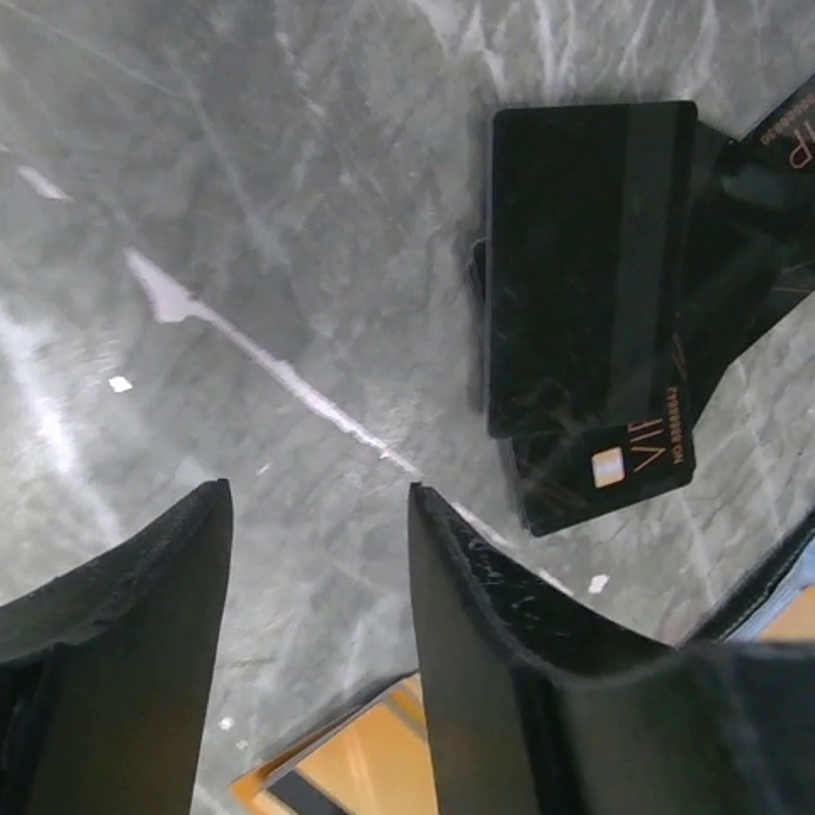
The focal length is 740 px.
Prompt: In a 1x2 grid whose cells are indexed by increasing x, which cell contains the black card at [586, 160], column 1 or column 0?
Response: column 1

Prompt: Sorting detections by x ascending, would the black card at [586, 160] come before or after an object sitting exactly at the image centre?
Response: after

